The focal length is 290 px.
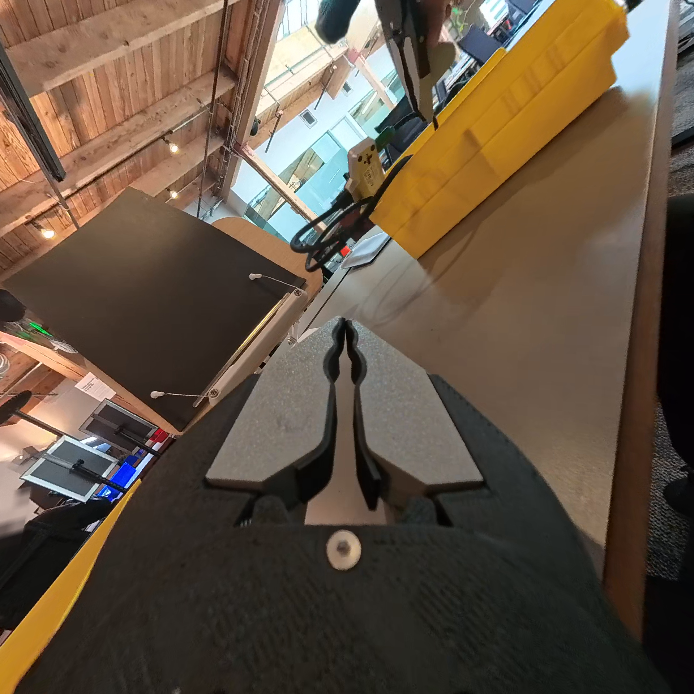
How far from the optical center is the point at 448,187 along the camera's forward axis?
352mm

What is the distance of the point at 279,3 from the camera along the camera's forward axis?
356.2cm

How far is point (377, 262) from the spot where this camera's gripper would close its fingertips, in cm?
47.6

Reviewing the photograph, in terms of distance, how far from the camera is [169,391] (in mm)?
408

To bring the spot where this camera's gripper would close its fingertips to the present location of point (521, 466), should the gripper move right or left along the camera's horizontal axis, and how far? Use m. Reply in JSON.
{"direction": "right", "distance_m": 0.041}

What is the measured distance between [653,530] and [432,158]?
0.846 metres

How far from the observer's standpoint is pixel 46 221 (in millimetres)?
3764

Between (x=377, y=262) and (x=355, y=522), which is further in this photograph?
(x=377, y=262)

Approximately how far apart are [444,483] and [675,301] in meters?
0.308

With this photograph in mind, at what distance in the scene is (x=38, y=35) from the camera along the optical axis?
2.354m

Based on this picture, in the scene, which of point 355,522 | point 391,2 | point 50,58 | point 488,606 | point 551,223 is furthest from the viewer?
point 50,58

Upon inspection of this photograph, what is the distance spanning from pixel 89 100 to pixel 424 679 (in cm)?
491.6

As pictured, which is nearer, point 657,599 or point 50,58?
point 657,599

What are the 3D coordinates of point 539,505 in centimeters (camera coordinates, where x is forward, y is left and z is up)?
(6.0, -4.0, -3.3)

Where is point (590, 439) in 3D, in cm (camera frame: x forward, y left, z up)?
(11.8, -9.9, -3.7)

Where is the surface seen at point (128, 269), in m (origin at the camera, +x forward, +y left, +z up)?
(0.497, 0.373, 0.133)

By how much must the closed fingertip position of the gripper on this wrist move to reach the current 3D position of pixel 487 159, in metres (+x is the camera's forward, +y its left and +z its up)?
(0.179, -0.160, 0.199)

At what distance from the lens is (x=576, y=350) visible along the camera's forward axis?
0.147 m

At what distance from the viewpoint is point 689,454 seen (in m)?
0.280

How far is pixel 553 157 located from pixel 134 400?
592 millimetres

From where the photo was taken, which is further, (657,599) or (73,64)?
(73,64)

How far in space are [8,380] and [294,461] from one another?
7.486 metres

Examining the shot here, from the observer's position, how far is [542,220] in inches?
9.65

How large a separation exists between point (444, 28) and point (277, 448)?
6.664 m

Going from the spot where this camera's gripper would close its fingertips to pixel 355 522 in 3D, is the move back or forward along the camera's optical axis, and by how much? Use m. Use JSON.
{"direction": "forward", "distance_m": 0.032}

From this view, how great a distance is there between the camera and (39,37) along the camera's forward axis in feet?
7.735

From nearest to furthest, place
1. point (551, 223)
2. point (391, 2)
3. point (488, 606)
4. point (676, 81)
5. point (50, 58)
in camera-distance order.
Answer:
1. point (488, 606)
2. point (551, 223)
3. point (391, 2)
4. point (676, 81)
5. point (50, 58)
